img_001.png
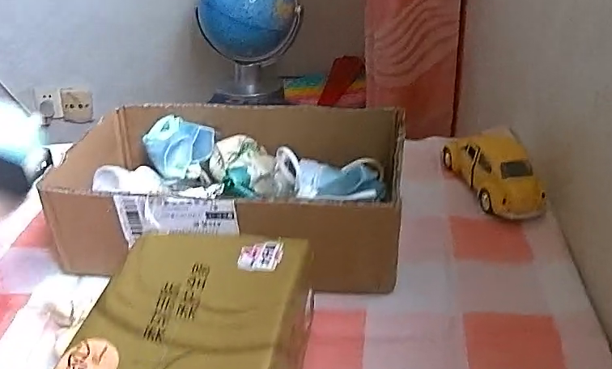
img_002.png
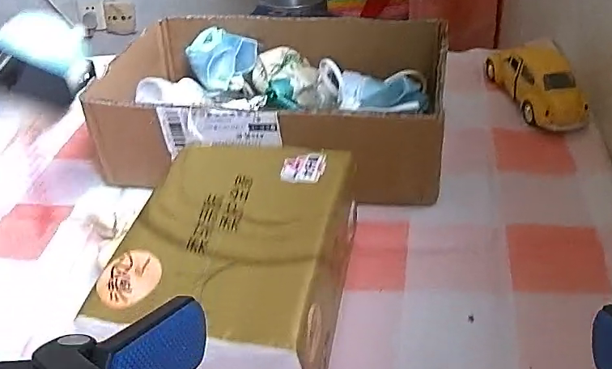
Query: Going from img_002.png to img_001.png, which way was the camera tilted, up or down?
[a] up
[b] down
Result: a
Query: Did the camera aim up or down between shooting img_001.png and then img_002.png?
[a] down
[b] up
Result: a
